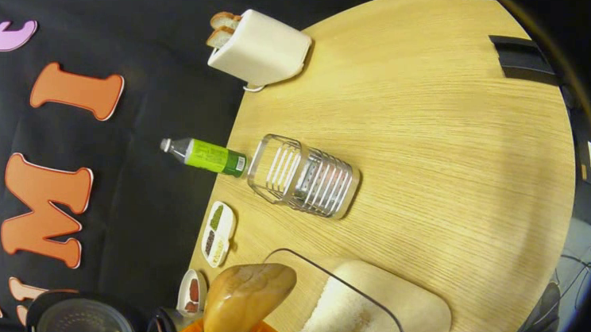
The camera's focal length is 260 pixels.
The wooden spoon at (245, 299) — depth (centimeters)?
8.2
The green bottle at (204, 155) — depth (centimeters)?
49.9
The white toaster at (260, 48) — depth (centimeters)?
43.0
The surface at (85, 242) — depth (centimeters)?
52.9
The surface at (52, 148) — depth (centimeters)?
47.0
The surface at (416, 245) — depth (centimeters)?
22.8
